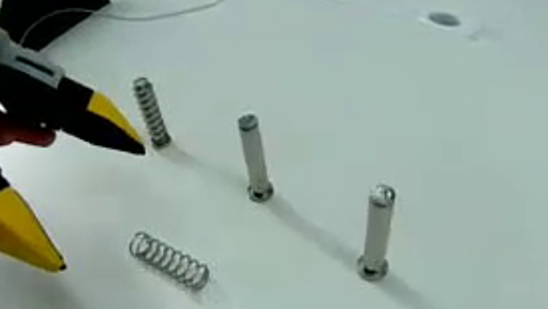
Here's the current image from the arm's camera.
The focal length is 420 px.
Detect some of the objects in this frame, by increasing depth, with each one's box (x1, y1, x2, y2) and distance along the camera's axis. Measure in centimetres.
silver metal pin: [357, 183, 397, 281]; 20.6 cm
metal coil spring: [128, 231, 209, 291]; 23.4 cm
silver metal pin: [237, 114, 275, 203]; 26.1 cm
metal coil spring: [134, 78, 171, 148]; 29.2 cm

